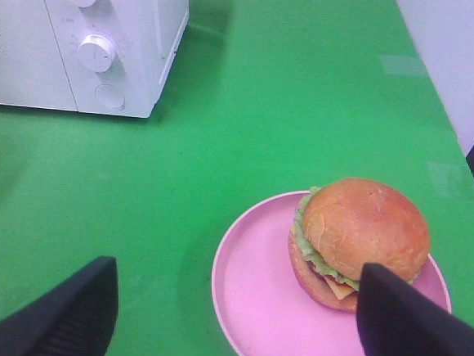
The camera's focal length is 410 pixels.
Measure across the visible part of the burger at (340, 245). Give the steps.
True size: about 12.0 cm
Opposite edges: (293, 270), (415, 207)
Size in the image = sqrt((415 - 293)^2 + (270 - 207)^2) = 137 px
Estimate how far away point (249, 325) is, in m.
0.359
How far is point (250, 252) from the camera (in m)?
0.405
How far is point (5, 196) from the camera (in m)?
0.445
